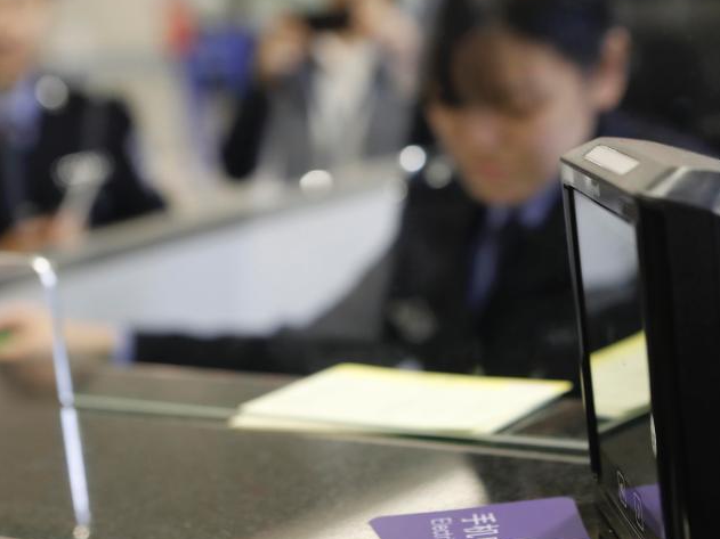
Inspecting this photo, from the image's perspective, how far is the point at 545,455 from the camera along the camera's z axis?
69 cm

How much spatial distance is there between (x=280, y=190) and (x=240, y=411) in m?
1.89

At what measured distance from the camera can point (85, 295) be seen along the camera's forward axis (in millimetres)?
1954

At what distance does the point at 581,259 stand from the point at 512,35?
101cm

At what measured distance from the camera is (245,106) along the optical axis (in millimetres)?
3288

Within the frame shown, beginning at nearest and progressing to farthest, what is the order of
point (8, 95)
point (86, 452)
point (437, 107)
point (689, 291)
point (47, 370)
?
1. point (689, 291)
2. point (86, 452)
3. point (47, 370)
4. point (437, 107)
5. point (8, 95)

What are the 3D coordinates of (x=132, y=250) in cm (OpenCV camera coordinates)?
(-40, -3, 209)

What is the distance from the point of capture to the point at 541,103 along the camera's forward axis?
1.49m

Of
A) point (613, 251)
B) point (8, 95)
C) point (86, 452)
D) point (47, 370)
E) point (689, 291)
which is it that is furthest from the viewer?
point (8, 95)

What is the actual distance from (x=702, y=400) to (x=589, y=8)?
119 cm

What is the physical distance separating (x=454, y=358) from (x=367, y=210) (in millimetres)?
1194

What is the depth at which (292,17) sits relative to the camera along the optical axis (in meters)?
3.56

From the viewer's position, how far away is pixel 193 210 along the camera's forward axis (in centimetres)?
256

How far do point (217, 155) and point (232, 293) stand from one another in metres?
2.25

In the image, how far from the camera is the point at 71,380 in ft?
3.17

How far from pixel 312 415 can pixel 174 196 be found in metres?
3.76

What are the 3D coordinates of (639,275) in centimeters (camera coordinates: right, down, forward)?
(11, 0, 44)

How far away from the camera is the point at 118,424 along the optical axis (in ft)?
2.78

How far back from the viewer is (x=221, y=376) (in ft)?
3.15

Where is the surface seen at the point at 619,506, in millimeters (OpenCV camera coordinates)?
(122, 112, 546)

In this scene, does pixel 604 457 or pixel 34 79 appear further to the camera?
pixel 34 79

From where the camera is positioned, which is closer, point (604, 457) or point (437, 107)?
point (604, 457)

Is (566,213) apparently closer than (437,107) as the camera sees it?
Yes
